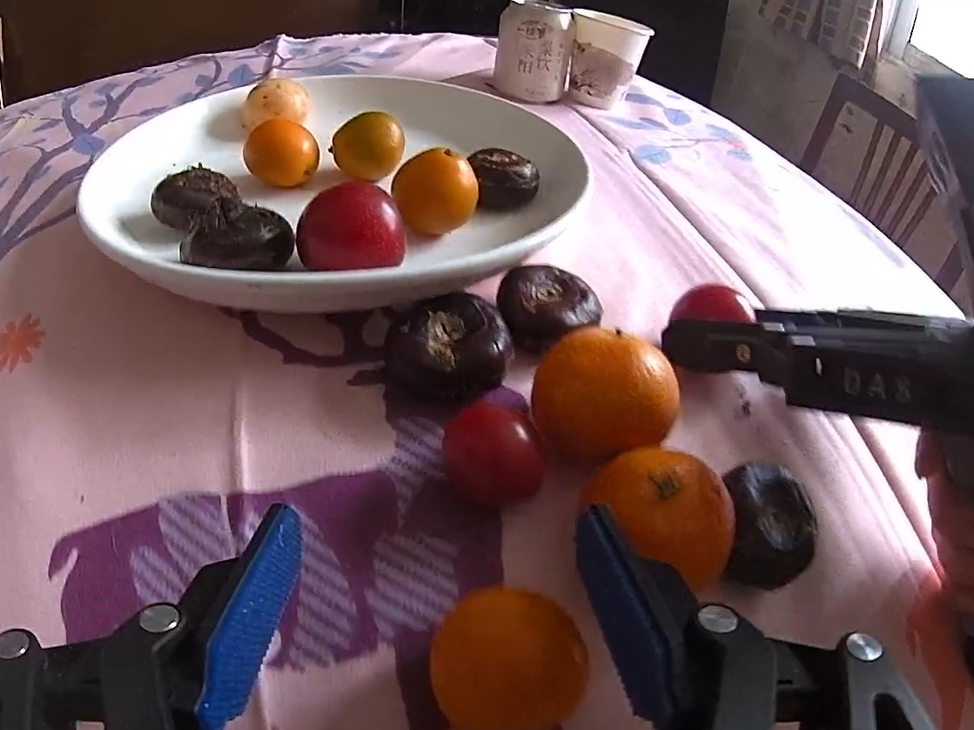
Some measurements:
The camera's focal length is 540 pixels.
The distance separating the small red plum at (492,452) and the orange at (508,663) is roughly 2.4 inches.
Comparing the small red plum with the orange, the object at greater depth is the small red plum.
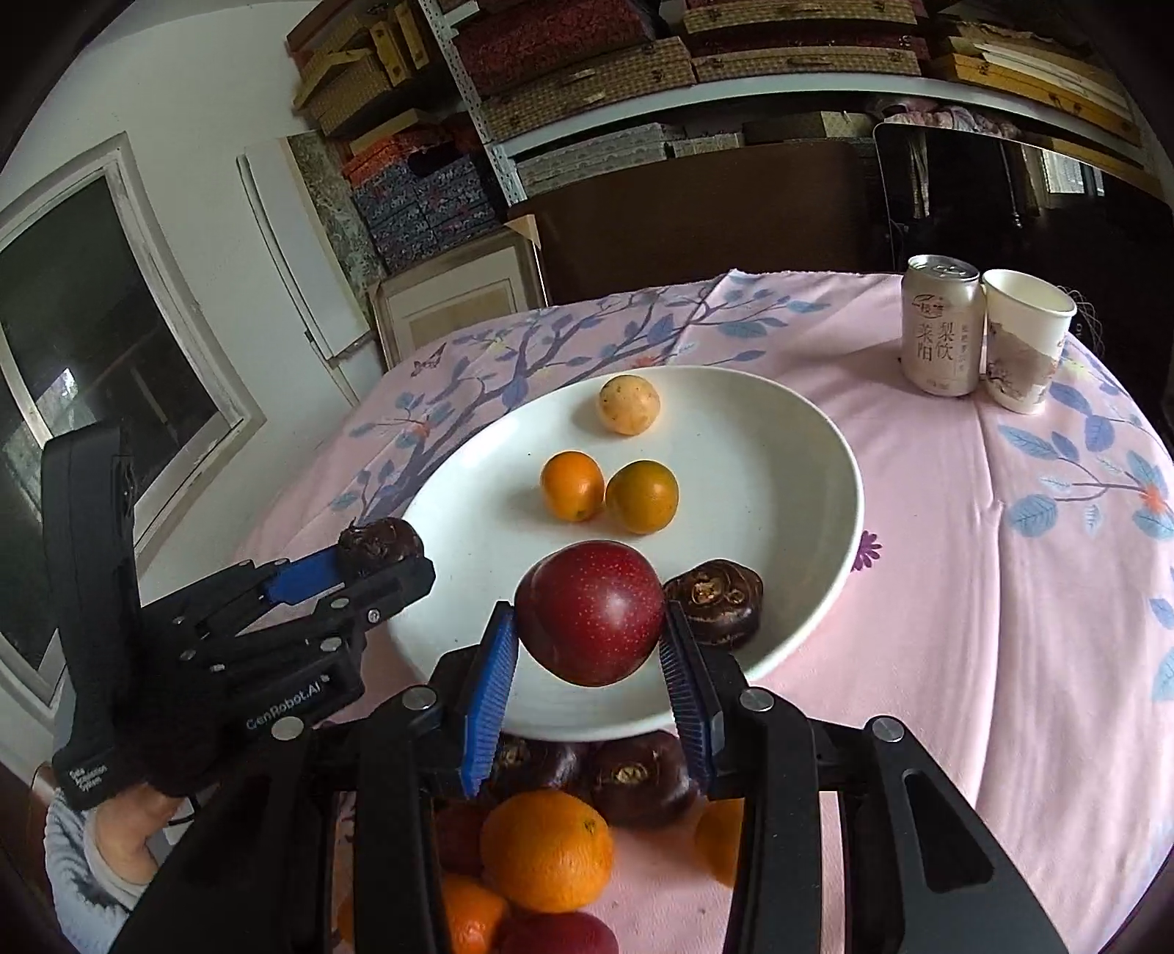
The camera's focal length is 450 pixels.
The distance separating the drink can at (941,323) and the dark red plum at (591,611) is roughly 11.1 inches.
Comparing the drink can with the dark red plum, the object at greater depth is the drink can.
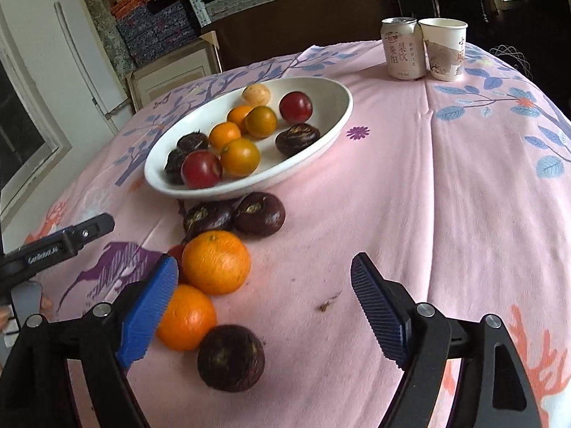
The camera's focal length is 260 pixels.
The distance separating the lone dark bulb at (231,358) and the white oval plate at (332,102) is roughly 11.1 inches.
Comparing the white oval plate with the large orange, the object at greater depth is the white oval plate.
